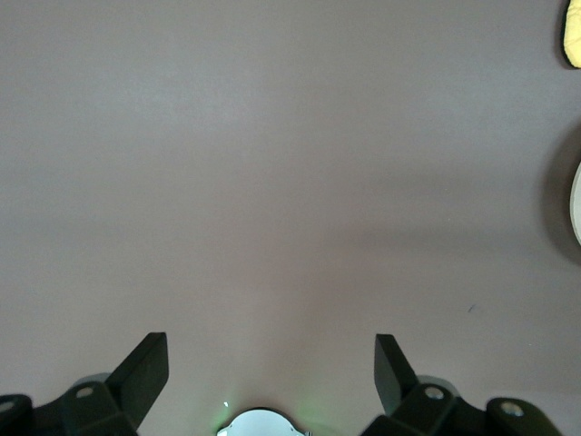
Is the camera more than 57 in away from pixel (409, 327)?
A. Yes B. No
B
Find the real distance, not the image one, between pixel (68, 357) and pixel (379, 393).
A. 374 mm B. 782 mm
B
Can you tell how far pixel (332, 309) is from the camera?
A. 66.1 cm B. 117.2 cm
A
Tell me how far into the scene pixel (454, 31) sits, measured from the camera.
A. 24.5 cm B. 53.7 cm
B
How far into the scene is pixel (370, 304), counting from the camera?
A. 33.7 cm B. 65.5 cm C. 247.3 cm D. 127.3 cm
B
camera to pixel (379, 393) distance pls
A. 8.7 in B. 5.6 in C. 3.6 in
B
